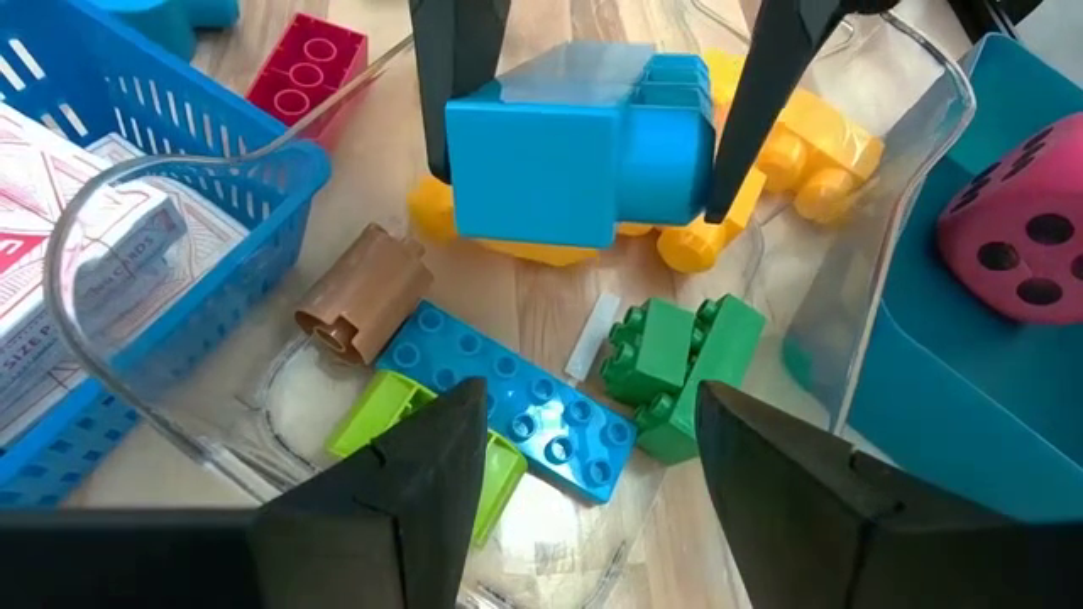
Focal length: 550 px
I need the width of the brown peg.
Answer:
3.0 cm
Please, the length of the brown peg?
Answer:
4.6 cm
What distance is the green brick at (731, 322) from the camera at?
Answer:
21.7 cm
